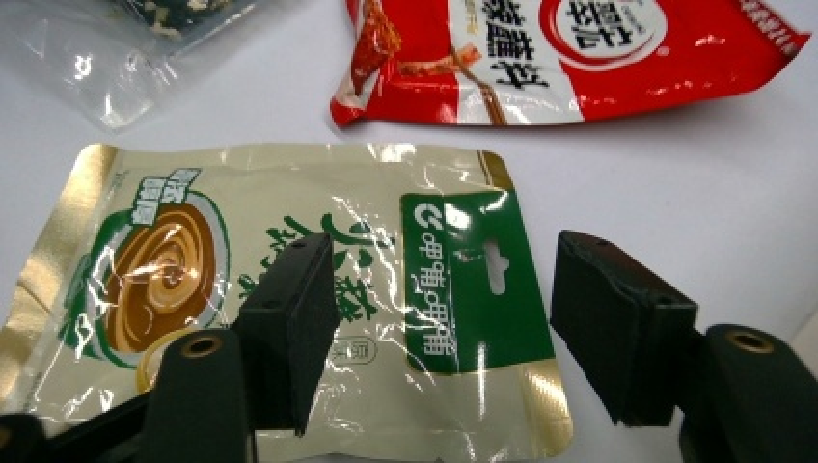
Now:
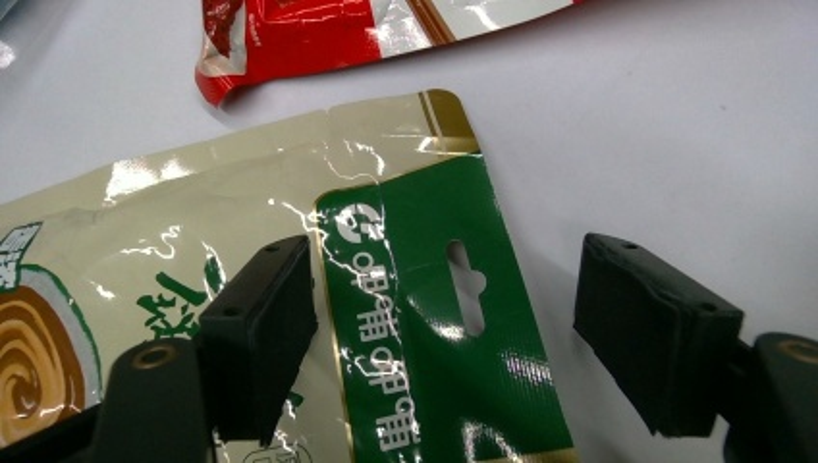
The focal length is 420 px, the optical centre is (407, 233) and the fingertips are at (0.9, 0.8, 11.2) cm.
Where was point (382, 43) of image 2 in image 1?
[459, 115]
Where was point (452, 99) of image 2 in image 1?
[498, 159]
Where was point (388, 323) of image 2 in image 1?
[439, 279]
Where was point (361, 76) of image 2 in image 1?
[439, 131]
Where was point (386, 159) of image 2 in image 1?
[451, 182]
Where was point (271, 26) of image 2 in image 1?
[393, 86]
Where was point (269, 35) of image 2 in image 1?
[389, 91]
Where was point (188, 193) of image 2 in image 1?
[312, 173]
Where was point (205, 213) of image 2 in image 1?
[325, 186]
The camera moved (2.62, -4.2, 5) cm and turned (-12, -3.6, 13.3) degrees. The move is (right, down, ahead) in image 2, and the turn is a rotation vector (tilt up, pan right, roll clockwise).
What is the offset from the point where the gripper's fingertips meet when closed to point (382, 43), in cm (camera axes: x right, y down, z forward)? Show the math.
Match in image 1: (459, 115)
Lens distortion: small
With the camera's turn undone = (459, 115) rotated by (12, 3.6, -13.3) degrees = (449, -1)
Parallax in x = 449 - 382 = 67 px
Pixels from centre = 449 - 407 = 42 px
Depth = (focal length · move right - pixels from centre · move ahead) / parallax = (420 · 2.62 - 42 · 5) / 67 = (1100.4 - 210) / 67 = 890.4 / 67 = 13.3 cm
Right of the camera = (x - centre x) · depth / focal length = (382 - 407) · 13.3 / 420 = -0.8 cm
Down from the camera = (y - centre y) · depth / focal length = (43 - 233) · 13.3 / 420 = -6.0 cm
Offset = (right, down, depth) - fingertips = (-0.8, -6.0, 13.3) - (0.9, 0.8, 11.2) = (-1.7, -6.8, 2.1) cm
Between the fingers? no
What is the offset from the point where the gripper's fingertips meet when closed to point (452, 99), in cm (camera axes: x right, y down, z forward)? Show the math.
Match in image 1: (498, 159)
Lens distortion: small
With the camera's turn undone = (498, 159) rotated by (12, 3.6, -13.3) degrees = (501, 38)
Parallax in y = 38 - 99 = -61 px
Pixels from centre = 38 - 233 = -195 px
Depth = (focal length · move down - pixels from centre · move ahead) / parallax = (420 · (-4.2) - (-195) · 5) / (-61) = (-1764 - (-975)) / (-61) = -789 / (-61) = 12.9 cm
Right of the camera = (x - centre x) · depth / focal length = (452 - 407) · 12.9 / 420 = 1.4 cm
Down from the camera = (y - centre y) · depth / focal length = (99 - 233) · 12.9 / 420 = -4.1 cm
Offset = (right, down, depth) - fingertips = (1.4, -4.1, 12.9) - (0.9, 0.8, 11.2) = (0.5, -4.9, 1.7) cm
Between the fingers? no
